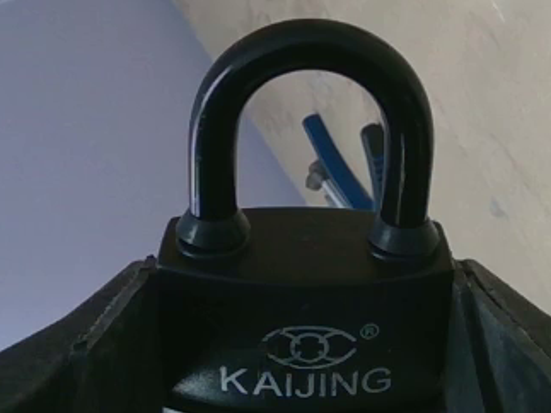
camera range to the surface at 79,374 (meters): 0.09
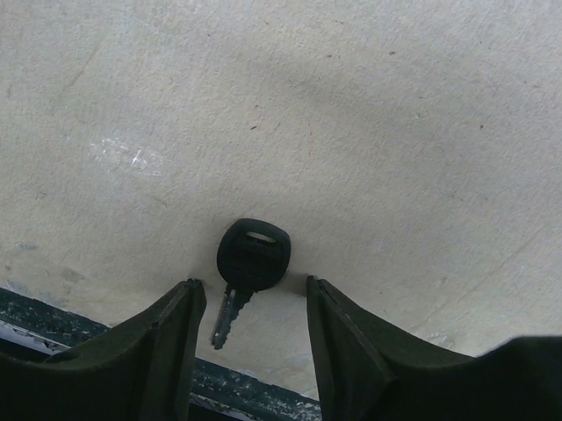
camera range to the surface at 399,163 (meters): 0.14
